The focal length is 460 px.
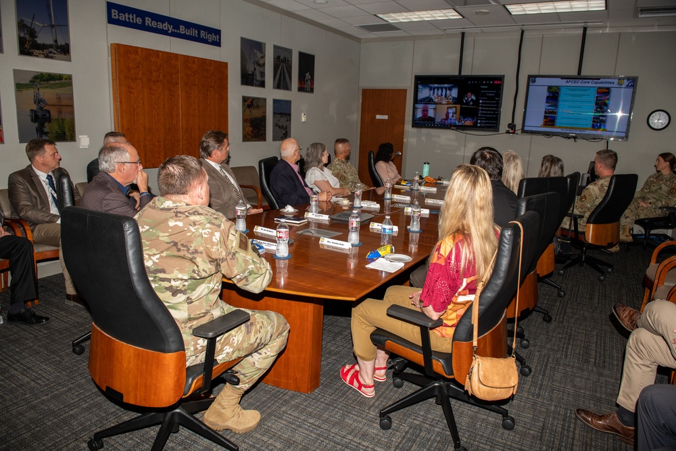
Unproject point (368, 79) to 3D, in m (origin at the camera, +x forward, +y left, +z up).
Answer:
(9.42, -0.63, 2.99)

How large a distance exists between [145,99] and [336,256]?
374 centimetres

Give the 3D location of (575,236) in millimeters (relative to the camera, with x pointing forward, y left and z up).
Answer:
(4988, -2578, -125)

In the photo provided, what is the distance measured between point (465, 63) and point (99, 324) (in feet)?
26.4

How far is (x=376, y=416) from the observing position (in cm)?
254

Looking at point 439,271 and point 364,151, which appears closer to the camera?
point 439,271

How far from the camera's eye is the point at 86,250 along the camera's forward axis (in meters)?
1.72

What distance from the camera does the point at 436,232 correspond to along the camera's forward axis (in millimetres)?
3590

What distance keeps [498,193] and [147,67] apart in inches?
165

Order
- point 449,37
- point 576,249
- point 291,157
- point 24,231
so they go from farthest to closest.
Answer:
point 449,37 → point 576,249 → point 291,157 → point 24,231

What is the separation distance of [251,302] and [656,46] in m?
7.58

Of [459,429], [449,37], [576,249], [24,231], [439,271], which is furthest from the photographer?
[449,37]

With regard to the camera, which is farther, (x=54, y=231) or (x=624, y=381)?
(x=54, y=231)

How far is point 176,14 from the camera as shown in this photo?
18.5 feet

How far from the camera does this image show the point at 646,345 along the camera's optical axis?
2.30m

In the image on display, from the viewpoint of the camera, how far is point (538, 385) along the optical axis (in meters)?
2.94

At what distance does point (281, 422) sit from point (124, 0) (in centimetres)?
482

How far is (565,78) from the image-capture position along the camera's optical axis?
298 inches

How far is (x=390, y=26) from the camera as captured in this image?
7988mm

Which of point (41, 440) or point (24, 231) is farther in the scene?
point (24, 231)

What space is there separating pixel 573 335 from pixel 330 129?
623 cm

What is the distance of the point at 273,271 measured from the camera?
2.47m

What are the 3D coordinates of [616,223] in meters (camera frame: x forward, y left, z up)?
(4.89, -2.96, 0.02)
